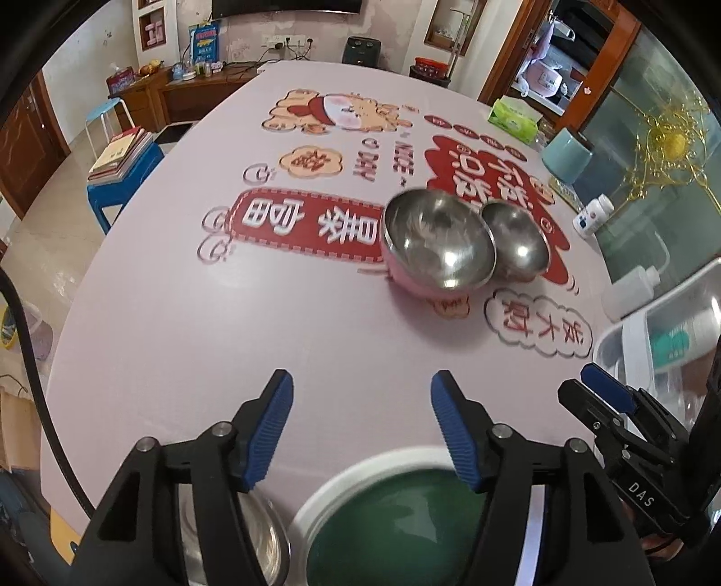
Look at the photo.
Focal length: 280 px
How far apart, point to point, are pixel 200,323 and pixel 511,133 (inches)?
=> 31.6
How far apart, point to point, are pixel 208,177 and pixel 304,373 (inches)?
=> 12.0
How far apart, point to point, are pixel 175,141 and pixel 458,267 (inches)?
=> 84.0
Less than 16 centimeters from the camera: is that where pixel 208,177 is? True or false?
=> false
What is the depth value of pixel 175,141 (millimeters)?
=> 1391
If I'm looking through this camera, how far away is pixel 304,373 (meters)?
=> 0.241
